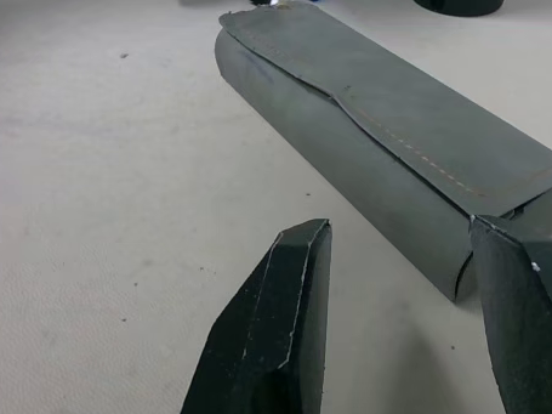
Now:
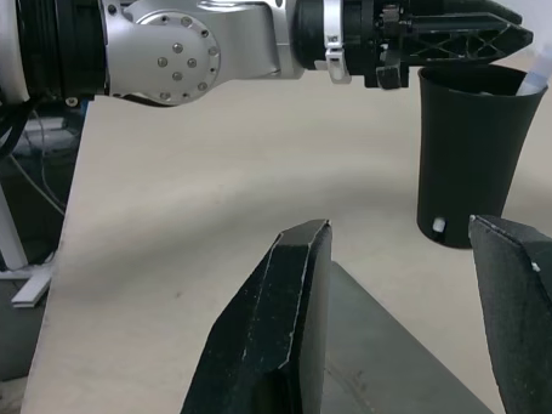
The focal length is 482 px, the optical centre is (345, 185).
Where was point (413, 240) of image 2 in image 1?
[403, 11]
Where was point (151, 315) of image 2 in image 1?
[91, 80]
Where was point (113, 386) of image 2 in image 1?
[47, 143]
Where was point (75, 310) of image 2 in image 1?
out of view
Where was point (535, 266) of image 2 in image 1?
on the gripper
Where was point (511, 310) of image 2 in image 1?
on the gripper
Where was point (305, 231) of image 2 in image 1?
on the gripper
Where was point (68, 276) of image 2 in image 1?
out of view
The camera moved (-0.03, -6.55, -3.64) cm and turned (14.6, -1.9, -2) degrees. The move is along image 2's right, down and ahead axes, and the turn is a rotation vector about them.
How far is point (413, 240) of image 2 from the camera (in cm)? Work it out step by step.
Match in image 1: (403, 11)
Lens distortion: small
Without the rotation = (403, 11) rotated by (-14.6, 1.9, 2) degrees = (419, 142)
Parallax in y = 142 − 240 = -98 px
Pixels from centre = 142 − 185 = -43 px
Depth = (focal length × move down − pixels from centre × move ahead) / parallax = (482 × (-6.55) − (-43) × (-3.64)) / (-98) = (-3157.1 − 156.52) / (-98) = -3313.62 / (-98) = 33.8 cm
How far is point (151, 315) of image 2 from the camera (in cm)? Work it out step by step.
Match in image 1: (91, 80)
Lens distortion: small
Without the rotation = (91, 80) rotated by (-14.6, 1.9, 2) degrees = (118, 197)
Parallax in y = 197 − 315 = -118 px
Pixels from centre = 197 − 185 = 12 px
Depth = (focal length × move down − pixels from centre × move ahead) / parallax = (482 × (-6.55) − 12 × (-3.64)) / (-118) = (-3157.1 − (-43.68)) / (-118) = -3113.42 / (-118) = 26.4 cm
